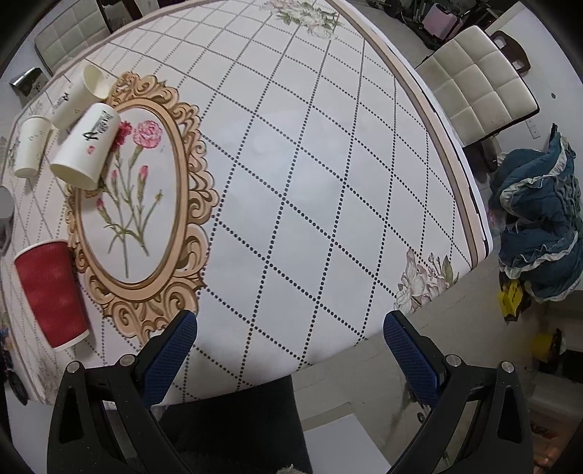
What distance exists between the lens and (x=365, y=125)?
24.0cm

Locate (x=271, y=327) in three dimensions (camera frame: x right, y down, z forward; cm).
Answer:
(-1.8, 7.9, 21.1)

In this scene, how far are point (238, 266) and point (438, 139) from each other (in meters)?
0.335

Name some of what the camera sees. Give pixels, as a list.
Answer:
- blue cloth (539, 222)

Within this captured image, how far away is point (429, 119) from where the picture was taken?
0.259 meters

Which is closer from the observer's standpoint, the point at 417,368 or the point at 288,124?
the point at 417,368

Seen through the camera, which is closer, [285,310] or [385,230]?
[285,310]

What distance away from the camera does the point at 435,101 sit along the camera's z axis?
0.872ft

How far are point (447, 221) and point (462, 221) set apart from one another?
3.8 cm

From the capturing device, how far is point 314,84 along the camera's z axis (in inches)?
9.21

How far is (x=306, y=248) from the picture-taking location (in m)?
0.220

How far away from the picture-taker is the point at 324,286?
220mm

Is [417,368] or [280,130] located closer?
[417,368]

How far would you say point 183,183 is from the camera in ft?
0.676

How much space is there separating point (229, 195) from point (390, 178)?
18.4 cm

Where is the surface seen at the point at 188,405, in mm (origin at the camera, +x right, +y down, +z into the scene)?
(-119, 185, 196)

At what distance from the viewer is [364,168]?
0.235 metres

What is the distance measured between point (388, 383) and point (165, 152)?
129.8cm
